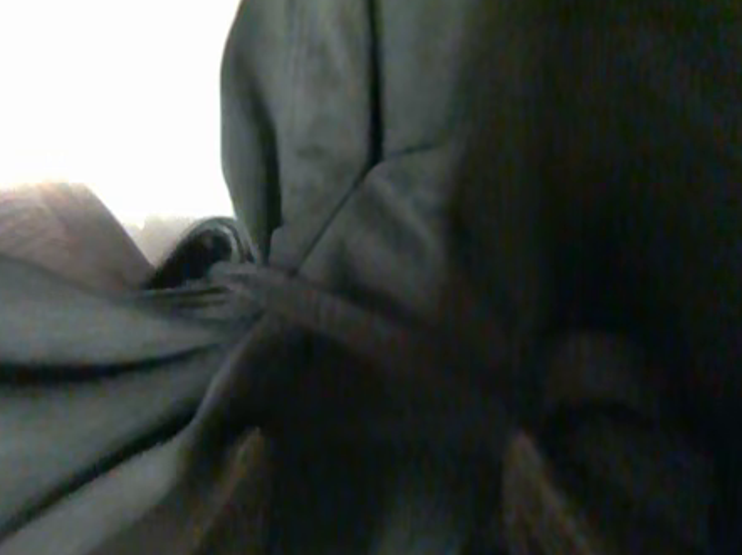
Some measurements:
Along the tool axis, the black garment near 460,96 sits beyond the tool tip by 71 mm.
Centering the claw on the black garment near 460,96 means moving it 18 mm right and 53 mm up.
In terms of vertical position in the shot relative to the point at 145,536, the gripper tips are further up.
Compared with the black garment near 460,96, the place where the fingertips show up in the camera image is lower.
